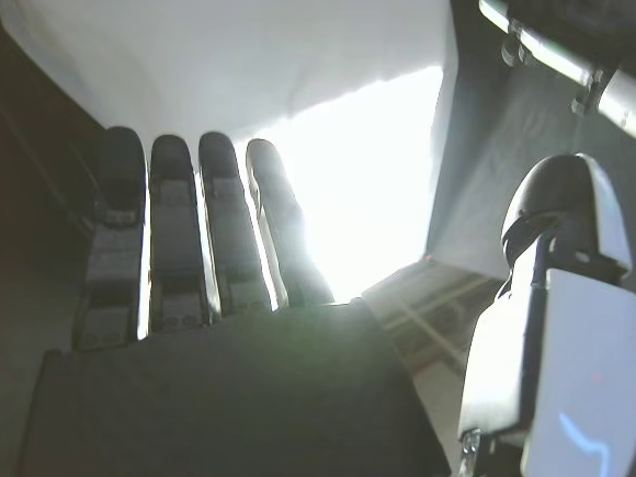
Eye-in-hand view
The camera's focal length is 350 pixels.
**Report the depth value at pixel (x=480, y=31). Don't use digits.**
Sixty-nine centimetres.

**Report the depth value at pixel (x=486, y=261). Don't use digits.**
Ninety-seven centimetres.

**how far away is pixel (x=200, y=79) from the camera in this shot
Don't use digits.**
Forty-seven centimetres.

